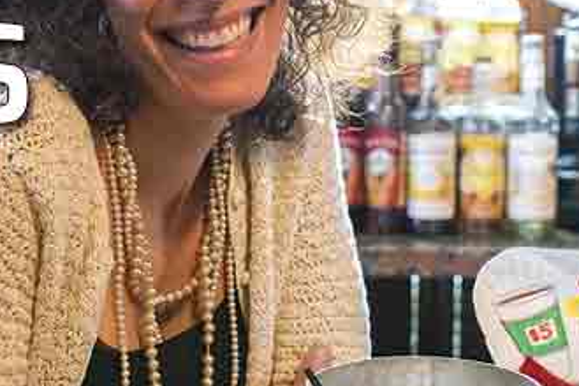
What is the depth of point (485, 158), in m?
2.672
